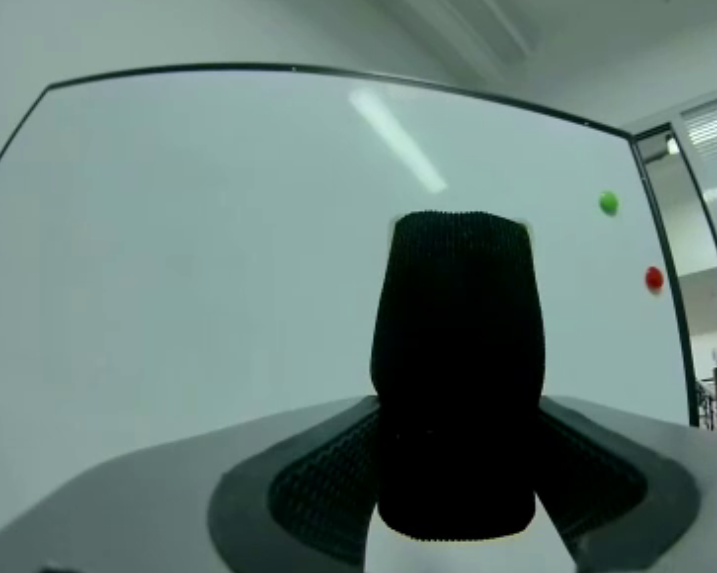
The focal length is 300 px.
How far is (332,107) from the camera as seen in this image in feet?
1.179

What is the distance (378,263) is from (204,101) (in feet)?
1.156

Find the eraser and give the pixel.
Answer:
[455,325]

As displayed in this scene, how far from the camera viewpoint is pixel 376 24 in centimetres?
160.6

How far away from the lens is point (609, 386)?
0.226 metres

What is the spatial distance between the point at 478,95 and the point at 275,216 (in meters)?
0.331

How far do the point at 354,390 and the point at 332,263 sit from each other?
11.7cm

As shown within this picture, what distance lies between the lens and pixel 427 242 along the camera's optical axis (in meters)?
0.091

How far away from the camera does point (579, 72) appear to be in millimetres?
1202

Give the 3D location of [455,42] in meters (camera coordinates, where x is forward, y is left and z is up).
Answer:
(1.610, -0.568, 1.712)

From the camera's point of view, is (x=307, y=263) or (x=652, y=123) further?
(x=652, y=123)

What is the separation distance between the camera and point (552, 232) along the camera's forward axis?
283 mm

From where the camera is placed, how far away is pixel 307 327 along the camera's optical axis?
0.274 metres

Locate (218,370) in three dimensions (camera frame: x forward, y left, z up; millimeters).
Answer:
(269, 126, -74)

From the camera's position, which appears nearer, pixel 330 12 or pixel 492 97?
pixel 492 97

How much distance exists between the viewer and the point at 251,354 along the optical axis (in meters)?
0.271

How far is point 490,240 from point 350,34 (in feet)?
6.627

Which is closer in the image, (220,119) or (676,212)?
(220,119)
